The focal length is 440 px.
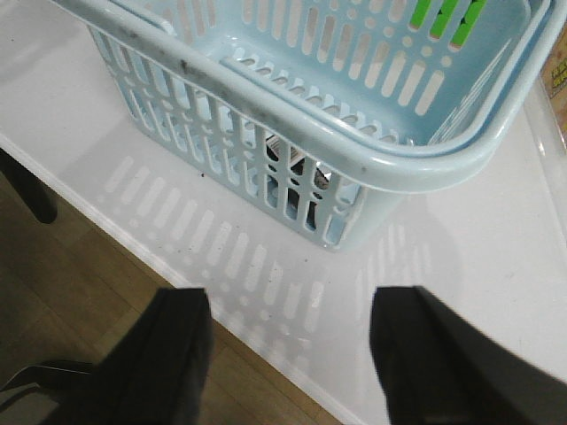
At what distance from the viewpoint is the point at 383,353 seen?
0.326 ft

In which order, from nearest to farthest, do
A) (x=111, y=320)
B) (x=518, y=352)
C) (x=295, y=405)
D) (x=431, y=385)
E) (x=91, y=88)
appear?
(x=431, y=385)
(x=518, y=352)
(x=91, y=88)
(x=295, y=405)
(x=111, y=320)

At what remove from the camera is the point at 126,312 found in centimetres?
111.2

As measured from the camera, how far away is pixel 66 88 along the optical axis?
446mm

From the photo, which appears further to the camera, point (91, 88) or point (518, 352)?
point (91, 88)

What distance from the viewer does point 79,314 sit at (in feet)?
3.609

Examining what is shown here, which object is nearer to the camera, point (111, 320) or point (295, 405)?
point (295, 405)

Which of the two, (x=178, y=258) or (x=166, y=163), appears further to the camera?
(x=166, y=163)

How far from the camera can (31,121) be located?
42.4cm

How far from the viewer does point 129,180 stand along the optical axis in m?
0.401

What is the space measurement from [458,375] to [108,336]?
113.9cm

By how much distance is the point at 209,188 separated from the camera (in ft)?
1.321

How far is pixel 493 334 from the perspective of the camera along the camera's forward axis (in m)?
0.359

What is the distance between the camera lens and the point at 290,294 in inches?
14.24

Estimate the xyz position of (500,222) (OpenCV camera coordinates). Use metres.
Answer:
(0.205, 0.019, 0.410)

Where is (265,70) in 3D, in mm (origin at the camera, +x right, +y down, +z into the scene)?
(-17, -142, 472)

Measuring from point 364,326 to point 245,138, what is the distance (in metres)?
0.178

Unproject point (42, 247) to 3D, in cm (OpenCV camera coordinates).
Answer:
(-63.9, 12.1, 117.9)

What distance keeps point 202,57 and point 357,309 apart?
0.773 ft

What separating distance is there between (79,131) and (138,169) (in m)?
0.074

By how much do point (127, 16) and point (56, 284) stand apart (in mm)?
1070

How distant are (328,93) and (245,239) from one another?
18.5 centimetres

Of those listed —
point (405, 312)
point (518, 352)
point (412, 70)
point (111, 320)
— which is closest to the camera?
point (405, 312)
